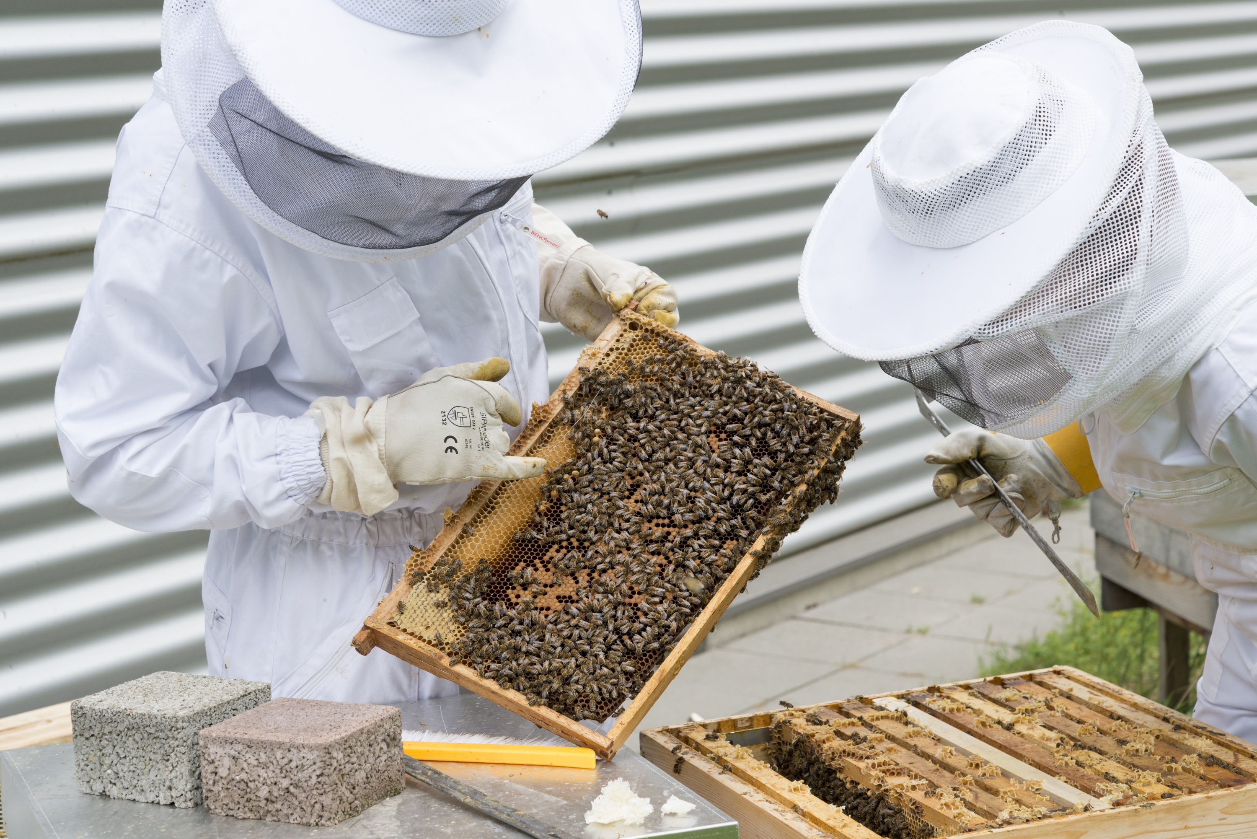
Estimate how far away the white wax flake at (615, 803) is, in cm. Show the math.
Opposite edges: (586, 811), (652, 811)
Real span ~ 5.9 cm
Span in pixels = 652 - 586 = 66 px
Focal length ~ 3240 px
Distance from the camera = focal length * real span / span in pixels = 3240 * 5.9 / 66 = 289.6 cm
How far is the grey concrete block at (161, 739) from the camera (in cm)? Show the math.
Opposite edges: (75, 700), (268, 700)
Real span ~ 17.5 cm
Span in pixels = 268 - 75 = 193 px
Distance from the camera = focal length * real span / span in pixels = 3240 * 17.5 / 193 = 293.8 cm
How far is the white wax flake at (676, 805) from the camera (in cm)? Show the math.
Opposite edges: (660, 807), (695, 807)
Real span ~ 3.2 cm
Span in pixels = 695 - 660 = 35 px
Distance from the camera = focal length * real span / span in pixels = 3240 * 3.2 / 35 = 296.2 cm
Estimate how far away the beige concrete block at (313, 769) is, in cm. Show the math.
Opposite edges: (200, 762), (403, 762)
Real span ~ 18.1 cm
Span in pixels = 403 - 200 = 203 px
Distance from the camera = focal length * real span / span in pixels = 3240 * 18.1 / 203 = 288.9 cm
